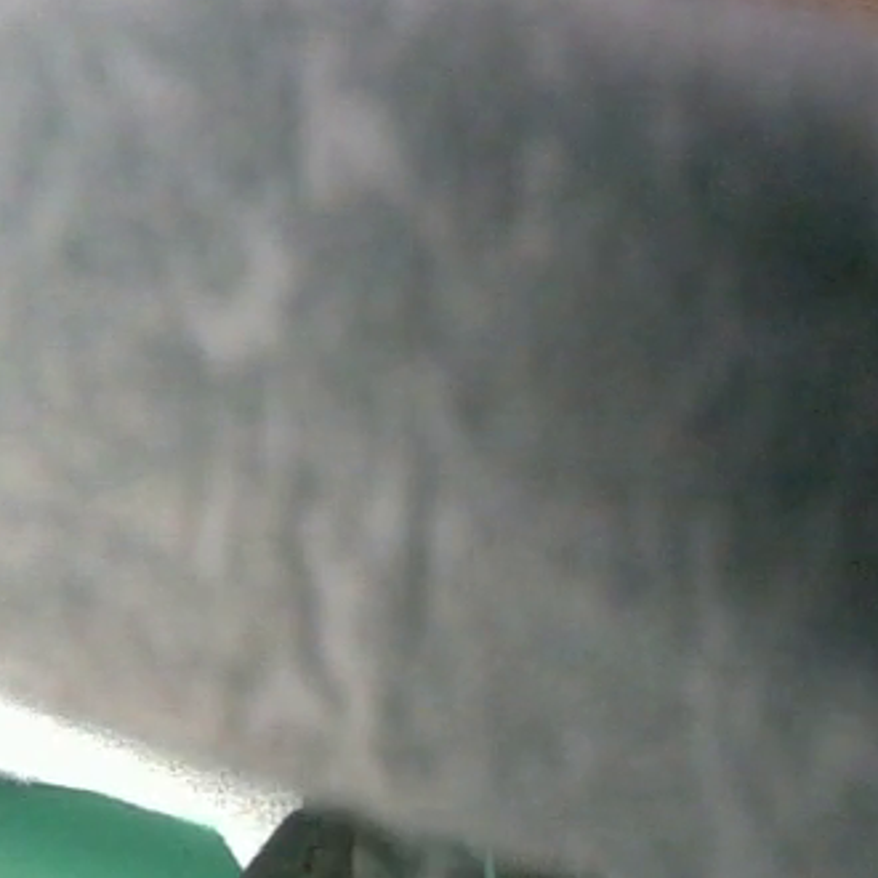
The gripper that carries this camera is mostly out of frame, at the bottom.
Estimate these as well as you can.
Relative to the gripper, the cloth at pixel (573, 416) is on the right.
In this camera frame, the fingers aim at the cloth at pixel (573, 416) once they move up.
